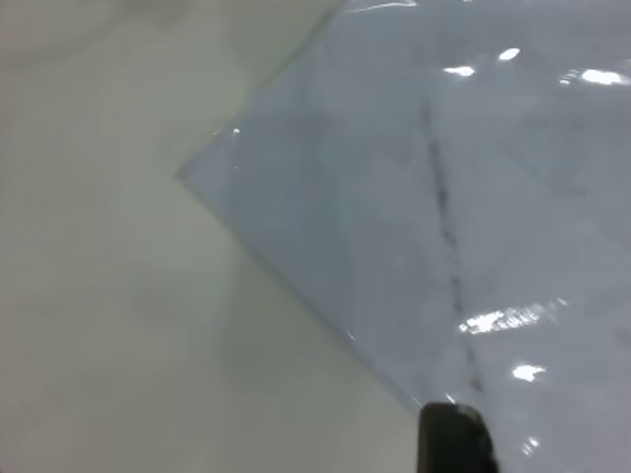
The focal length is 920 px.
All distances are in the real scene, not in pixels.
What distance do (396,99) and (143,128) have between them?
5.19 inches

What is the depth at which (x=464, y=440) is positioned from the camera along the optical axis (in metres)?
0.114

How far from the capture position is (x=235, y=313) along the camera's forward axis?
424mm

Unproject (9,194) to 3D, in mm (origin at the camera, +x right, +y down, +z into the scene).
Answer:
(-160, -22, 479)

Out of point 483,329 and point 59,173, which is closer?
point 483,329

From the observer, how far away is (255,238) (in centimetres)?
43.2

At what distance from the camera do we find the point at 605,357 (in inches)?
14.66

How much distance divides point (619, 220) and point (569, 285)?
34mm

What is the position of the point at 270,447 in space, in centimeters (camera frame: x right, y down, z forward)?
(-1.9, 9.2, 40.1)

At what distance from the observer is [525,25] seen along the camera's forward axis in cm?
42.5

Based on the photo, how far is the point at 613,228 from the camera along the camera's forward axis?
38.7cm

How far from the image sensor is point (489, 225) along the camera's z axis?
401 mm

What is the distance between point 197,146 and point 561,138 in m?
0.173

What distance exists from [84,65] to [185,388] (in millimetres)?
187

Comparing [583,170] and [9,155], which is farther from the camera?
[9,155]

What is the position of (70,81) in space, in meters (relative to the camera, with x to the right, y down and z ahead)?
(-0.131, -0.083, 0.490)

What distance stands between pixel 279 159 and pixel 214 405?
119 millimetres

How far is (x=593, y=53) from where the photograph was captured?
412 millimetres

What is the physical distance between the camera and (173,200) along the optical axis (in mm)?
451

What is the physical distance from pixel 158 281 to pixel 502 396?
0.554 feet
